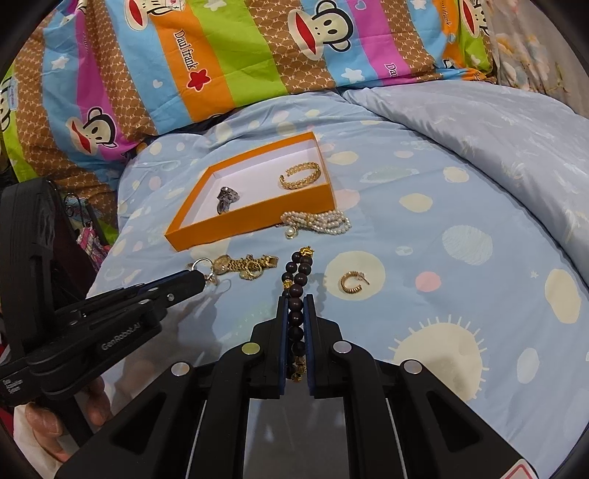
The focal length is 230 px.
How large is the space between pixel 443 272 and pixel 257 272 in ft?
0.509

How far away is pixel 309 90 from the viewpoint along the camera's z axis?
0.530 m

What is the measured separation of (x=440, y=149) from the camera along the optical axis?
0.876 ft

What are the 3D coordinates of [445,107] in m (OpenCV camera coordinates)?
(0.290, -0.272, 0.307)

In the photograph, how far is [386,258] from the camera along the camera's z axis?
0.171m

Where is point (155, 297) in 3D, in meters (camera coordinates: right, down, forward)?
(-0.085, 0.030, 0.116)

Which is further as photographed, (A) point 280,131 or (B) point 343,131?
(A) point 280,131

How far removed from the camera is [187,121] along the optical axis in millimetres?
537

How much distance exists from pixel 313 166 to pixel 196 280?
22.9 centimetres

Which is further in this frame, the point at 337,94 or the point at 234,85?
the point at 337,94

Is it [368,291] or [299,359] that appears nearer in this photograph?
[299,359]

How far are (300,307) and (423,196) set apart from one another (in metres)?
0.178

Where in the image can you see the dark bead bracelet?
(297,283)

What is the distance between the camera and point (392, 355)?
0.390 feet

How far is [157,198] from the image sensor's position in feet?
1.517

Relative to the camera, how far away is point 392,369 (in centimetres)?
6.8

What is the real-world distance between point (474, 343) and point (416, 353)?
0.135 feet

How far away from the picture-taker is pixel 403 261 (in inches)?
6.44
